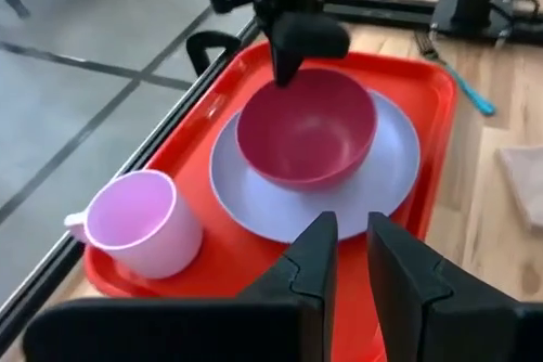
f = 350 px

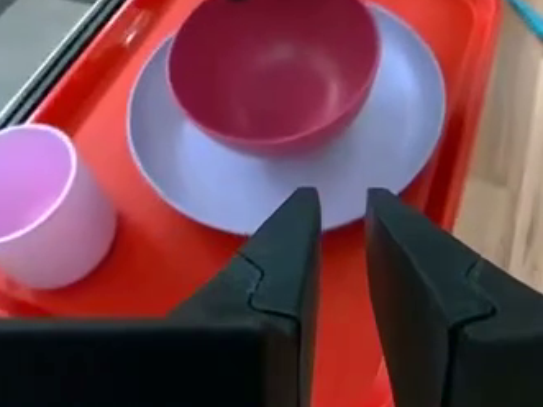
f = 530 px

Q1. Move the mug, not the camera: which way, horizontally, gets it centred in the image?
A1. right

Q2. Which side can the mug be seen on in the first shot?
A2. left

